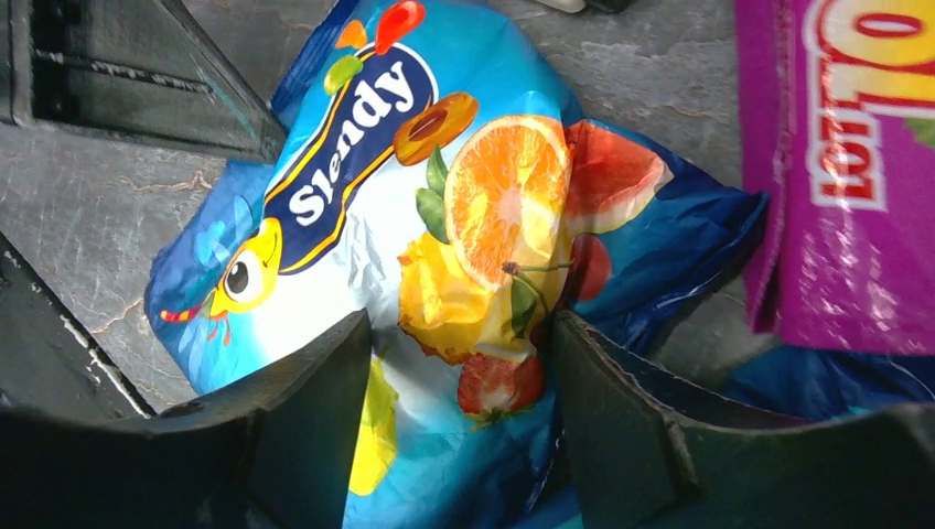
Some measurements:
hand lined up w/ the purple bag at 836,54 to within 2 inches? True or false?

False.

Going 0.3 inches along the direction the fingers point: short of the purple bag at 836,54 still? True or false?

True.

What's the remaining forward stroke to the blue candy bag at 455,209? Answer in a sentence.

The blue candy bag at 455,209 is 0.5 inches ahead.

